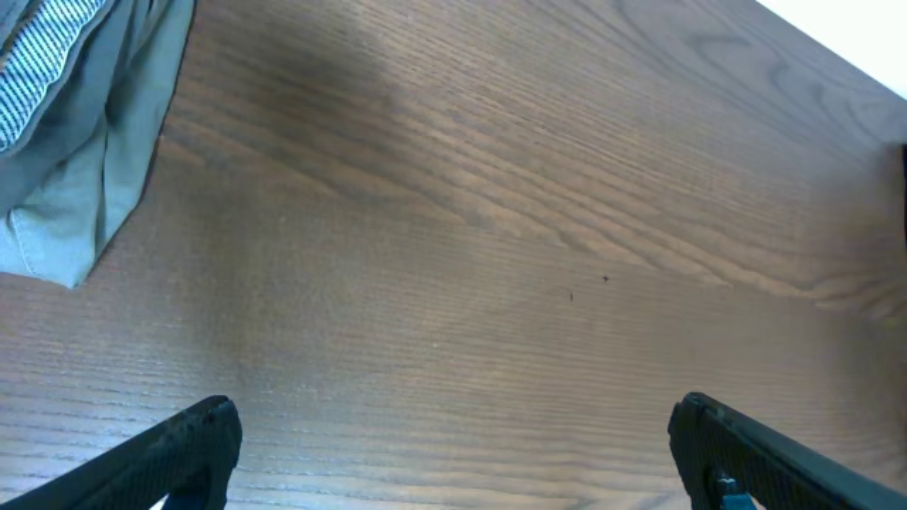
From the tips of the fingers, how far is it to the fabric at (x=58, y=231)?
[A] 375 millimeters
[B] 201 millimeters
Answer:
[B] 201 millimeters
